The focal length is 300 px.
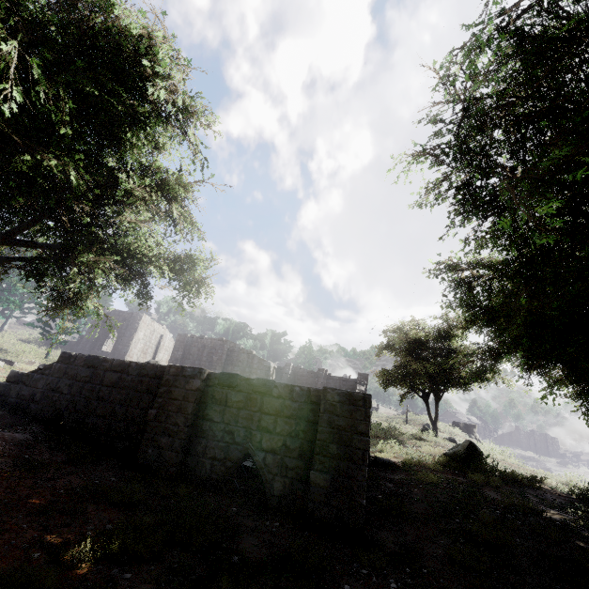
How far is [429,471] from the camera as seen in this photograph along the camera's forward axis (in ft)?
39.2

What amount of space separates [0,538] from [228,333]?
70.6 meters

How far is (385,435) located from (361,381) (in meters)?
14.4

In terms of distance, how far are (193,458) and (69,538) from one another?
4.00m

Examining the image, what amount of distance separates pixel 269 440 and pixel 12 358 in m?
19.5

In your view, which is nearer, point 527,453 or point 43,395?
point 43,395

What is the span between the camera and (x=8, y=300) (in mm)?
27555

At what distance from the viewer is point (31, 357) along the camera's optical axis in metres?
19.8

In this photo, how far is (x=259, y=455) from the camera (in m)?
8.11

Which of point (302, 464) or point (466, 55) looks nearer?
point (466, 55)

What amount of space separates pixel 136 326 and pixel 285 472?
31158 mm

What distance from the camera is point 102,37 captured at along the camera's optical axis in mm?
5481

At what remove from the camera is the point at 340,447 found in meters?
7.47

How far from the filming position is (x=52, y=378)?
414 inches

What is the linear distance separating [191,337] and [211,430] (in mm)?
25828

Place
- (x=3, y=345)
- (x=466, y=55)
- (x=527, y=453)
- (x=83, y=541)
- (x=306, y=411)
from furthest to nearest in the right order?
(x=527, y=453) → (x=3, y=345) → (x=306, y=411) → (x=83, y=541) → (x=466, y=55)

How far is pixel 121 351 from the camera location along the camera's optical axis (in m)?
32.5

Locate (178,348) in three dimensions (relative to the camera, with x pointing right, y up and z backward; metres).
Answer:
(-12.59, -5.85, -32.24)

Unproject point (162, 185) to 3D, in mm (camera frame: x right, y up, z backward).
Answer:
(-3463, 2840, -7900)

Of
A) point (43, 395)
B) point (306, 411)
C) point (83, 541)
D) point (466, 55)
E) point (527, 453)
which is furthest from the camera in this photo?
point (527, 453)

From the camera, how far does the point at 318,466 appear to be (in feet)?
24.2

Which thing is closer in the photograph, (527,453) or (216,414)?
(216,414)

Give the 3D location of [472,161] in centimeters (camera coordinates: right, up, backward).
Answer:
(283, 211, -482)
